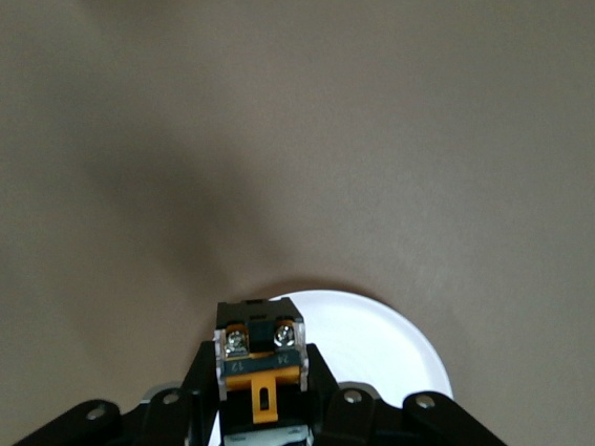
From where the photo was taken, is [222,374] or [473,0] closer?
[222,374]

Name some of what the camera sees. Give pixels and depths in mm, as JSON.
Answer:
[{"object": "pale plate", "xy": [375, 345], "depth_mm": 286}, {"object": "orange switch", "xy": [258, 365], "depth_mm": 127}]

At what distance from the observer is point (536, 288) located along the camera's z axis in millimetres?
290

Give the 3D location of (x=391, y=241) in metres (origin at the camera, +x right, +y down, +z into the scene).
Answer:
(0.066, 0.013, 0.286)

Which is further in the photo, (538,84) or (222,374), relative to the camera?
(538,84)

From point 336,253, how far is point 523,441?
197mm

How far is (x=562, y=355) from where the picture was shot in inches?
11.64

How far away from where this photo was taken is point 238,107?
27.5 centimetres

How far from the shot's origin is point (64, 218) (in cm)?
28.2

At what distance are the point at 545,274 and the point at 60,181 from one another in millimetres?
348

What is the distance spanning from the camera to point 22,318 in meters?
0.291

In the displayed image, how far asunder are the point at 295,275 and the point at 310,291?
20 millimetres

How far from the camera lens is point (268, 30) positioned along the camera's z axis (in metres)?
0.269

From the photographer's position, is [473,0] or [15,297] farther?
[15,297]

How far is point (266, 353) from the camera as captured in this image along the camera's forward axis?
130 millimetres

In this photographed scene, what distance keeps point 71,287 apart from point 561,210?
1.150 feet

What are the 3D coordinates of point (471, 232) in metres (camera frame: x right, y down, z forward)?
(0.121, 0.007, 0.285)

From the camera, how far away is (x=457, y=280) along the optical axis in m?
0.289
